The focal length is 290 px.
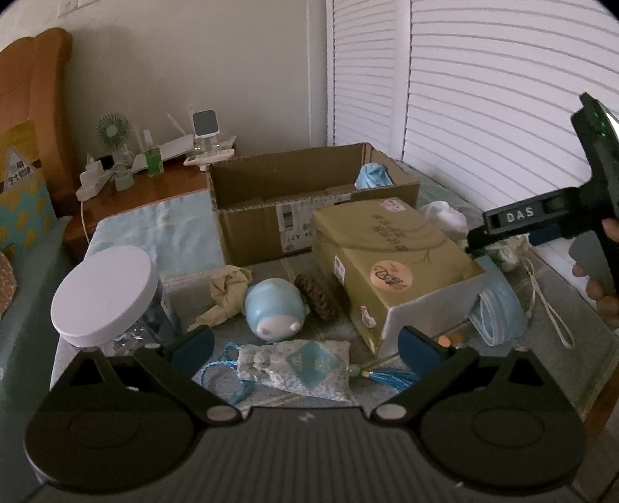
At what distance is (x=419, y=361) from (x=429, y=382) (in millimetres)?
40

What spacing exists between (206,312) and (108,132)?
642 millimetres

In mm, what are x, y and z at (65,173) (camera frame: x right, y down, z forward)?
(-670, -241, 563)

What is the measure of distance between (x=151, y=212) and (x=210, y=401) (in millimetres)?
411

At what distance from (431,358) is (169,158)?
2.714ft

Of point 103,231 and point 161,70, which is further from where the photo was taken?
point 161,70

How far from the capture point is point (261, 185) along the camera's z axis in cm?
37.7

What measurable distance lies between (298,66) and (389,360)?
0.954 m

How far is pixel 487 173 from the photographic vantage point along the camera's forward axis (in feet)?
1.183

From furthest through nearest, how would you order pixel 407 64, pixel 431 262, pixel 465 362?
pixel 407 64, pixel 431 262, pixel 465 362

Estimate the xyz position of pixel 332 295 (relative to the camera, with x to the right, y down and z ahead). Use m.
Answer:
(0.023, 0.031, 0.256)

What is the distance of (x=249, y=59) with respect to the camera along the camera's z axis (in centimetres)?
75.1

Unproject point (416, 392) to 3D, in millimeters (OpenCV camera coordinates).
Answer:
(29, 35, 67)

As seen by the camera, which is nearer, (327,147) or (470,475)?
(470,475)

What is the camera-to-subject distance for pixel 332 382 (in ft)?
0.580

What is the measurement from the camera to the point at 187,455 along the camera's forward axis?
0.141 feet

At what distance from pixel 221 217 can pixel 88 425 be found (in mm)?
220

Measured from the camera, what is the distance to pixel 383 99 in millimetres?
600

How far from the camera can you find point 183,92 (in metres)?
0.741

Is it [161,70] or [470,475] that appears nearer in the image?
[470,475]

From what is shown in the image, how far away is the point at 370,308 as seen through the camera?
7.46 inches

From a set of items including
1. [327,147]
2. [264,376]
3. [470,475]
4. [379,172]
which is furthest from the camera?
[327,147]

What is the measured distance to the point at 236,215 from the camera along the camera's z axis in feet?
0.826
